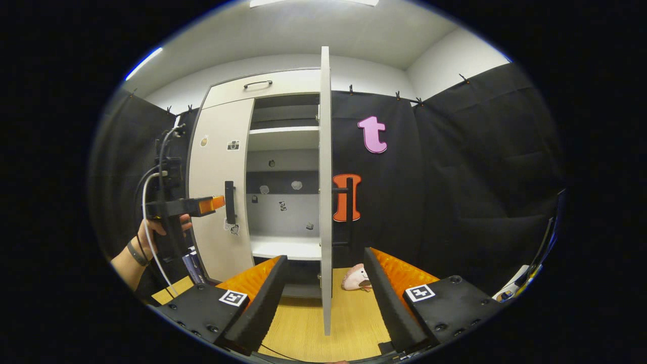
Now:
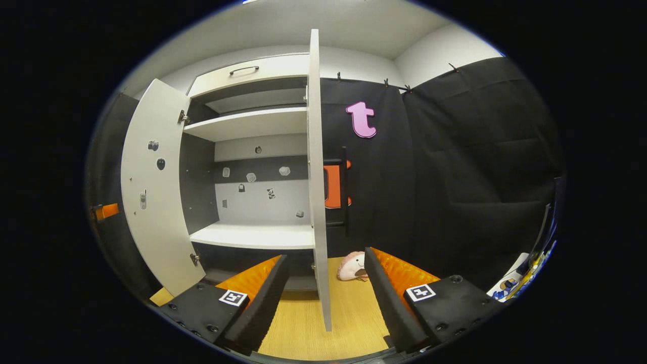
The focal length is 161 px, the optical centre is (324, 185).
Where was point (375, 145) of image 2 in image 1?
[385, 161]
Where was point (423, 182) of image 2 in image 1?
[432, 197]
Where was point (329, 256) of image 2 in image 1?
[335, 265]
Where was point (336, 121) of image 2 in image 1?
[348, 136]
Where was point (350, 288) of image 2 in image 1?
[352, 297]
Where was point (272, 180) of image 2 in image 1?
[284, 193]
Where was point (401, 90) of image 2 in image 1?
[412, 103]
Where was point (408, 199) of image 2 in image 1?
[416, 214]
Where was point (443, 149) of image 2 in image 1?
[452, 164]
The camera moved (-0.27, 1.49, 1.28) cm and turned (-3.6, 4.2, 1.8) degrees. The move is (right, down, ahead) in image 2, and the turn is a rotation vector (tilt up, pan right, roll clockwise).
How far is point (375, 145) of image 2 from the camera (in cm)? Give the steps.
Match in image 1: (385, 161)
Lens distortion: too large to triangulate
Depth by eye ≈ 45.1 cm
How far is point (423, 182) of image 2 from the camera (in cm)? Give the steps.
Match in image 1: (432, 197)
Lens distortion: too large to triangulate
Depth by eye ≈ 43.1 cm
